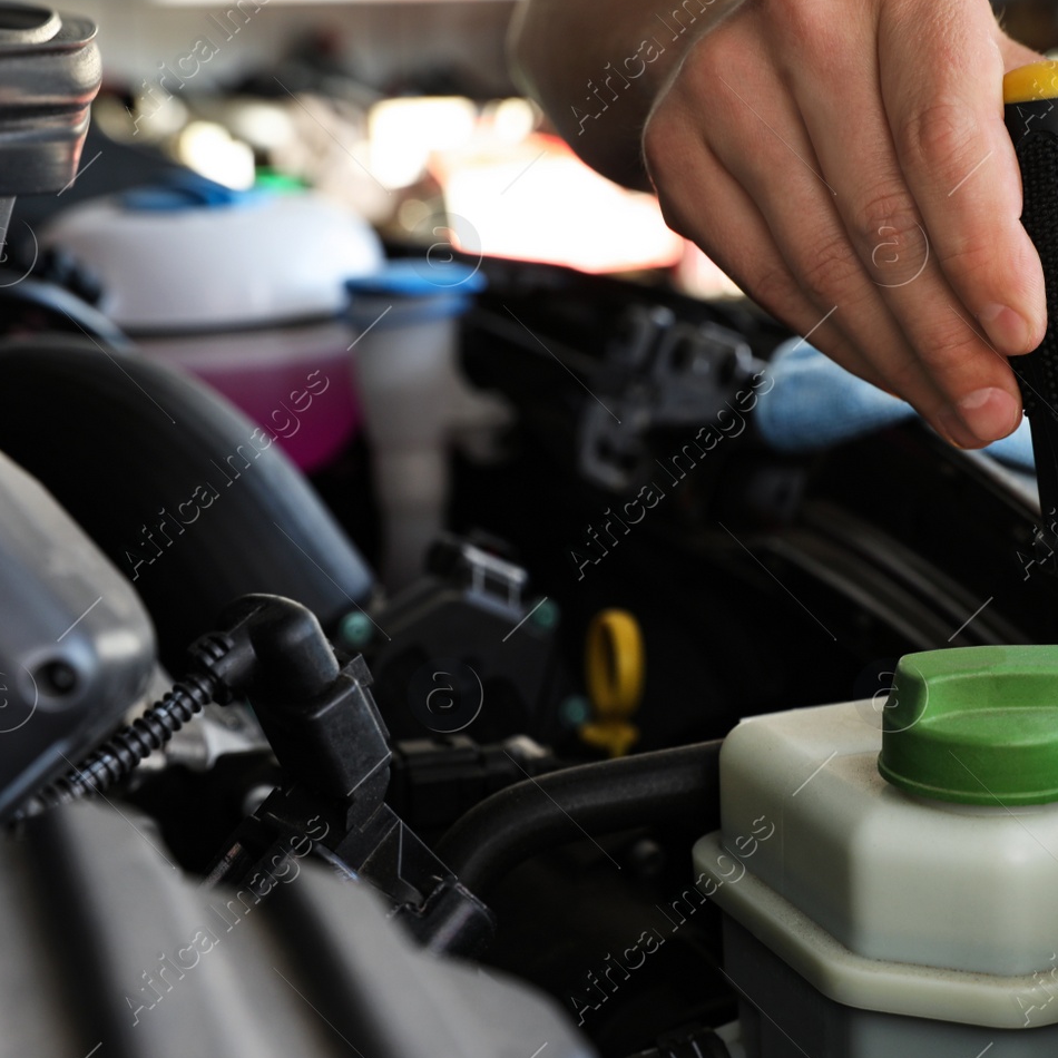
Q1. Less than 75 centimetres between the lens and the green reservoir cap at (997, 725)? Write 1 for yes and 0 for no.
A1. 1

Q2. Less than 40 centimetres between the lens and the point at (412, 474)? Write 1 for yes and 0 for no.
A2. 0

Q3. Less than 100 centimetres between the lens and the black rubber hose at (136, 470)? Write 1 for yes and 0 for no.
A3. 1

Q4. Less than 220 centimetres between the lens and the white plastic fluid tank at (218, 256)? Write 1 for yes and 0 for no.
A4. 1

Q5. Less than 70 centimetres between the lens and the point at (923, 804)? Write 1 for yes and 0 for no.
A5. 1

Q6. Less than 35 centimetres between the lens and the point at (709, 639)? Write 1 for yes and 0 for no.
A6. 0

